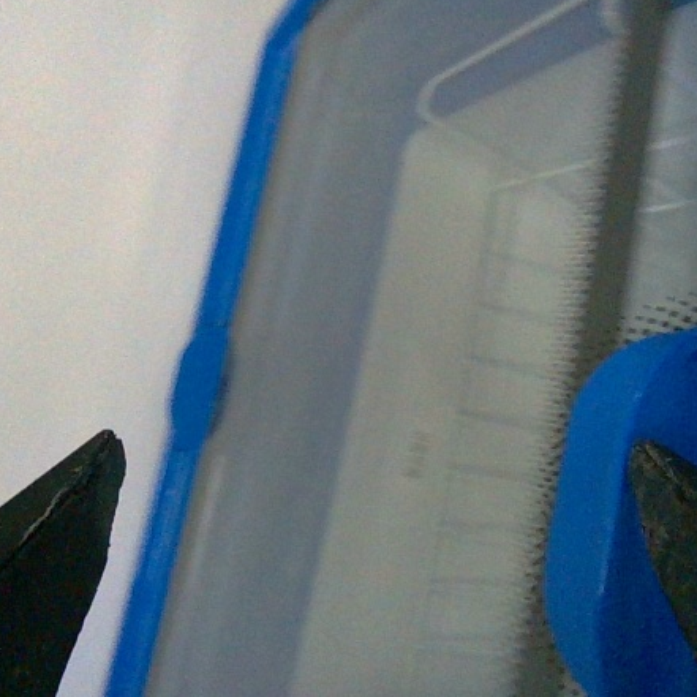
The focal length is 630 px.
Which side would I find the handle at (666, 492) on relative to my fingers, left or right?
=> That's right.
